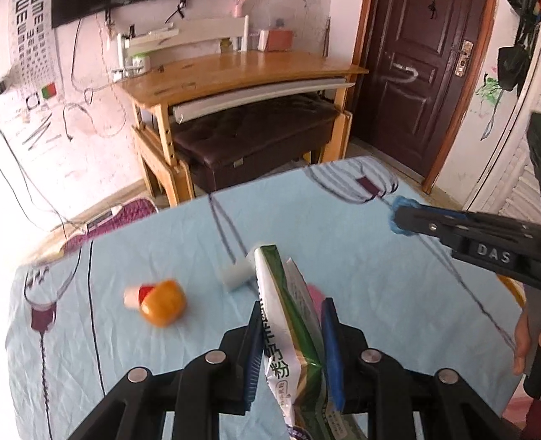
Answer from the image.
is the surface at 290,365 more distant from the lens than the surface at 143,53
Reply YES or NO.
NO
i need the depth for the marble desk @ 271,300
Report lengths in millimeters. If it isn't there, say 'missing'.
missing
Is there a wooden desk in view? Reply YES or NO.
YES
